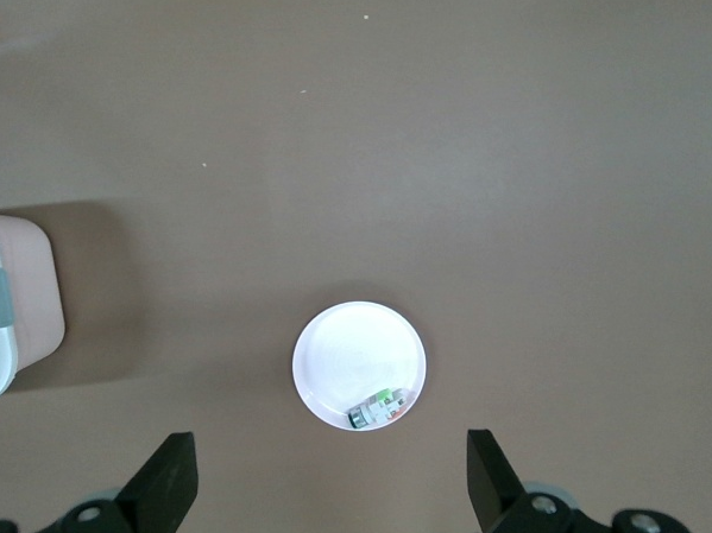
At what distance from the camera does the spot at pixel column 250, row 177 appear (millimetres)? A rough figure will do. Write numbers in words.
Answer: six hundred thirty-three millimetres
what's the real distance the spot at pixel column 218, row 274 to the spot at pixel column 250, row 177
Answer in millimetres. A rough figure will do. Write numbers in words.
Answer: one hundred forty-two millimetres
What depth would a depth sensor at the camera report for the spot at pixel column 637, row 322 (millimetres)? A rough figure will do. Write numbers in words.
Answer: six hundred forty-one millimetres
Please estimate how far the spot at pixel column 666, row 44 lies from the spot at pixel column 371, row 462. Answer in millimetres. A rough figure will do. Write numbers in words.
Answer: seven hundred six millimetres
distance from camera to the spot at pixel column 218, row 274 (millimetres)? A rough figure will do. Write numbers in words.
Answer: six hundred forty-four millimetres
